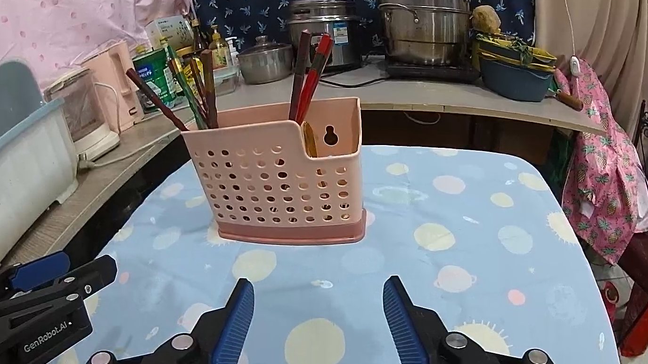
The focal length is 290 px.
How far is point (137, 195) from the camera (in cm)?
60.6
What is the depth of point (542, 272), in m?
0.240
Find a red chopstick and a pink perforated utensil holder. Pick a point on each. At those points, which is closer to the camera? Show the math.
Red chopstick: pixel (325, 44), depth ≈ 24.8 cm
Pink perforated utensil holder: pixel (273, 195), depth ≈ 29.8 cm
Comparison: 24.8 < 29.8
Closer to the camera: red chopstick
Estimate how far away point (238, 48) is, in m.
1.145
